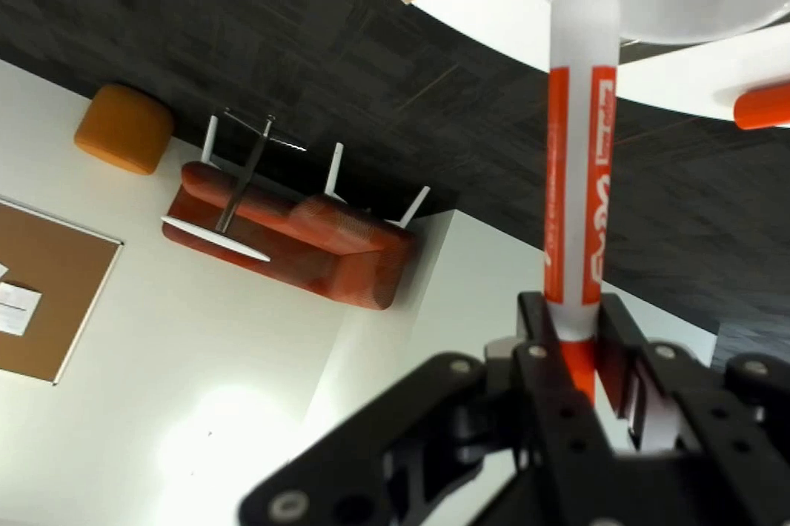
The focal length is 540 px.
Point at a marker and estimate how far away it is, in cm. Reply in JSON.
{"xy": [575, 186], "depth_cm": 14.5}
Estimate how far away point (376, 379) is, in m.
3.94
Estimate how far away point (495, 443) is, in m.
0.12
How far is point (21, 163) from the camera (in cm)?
389.8
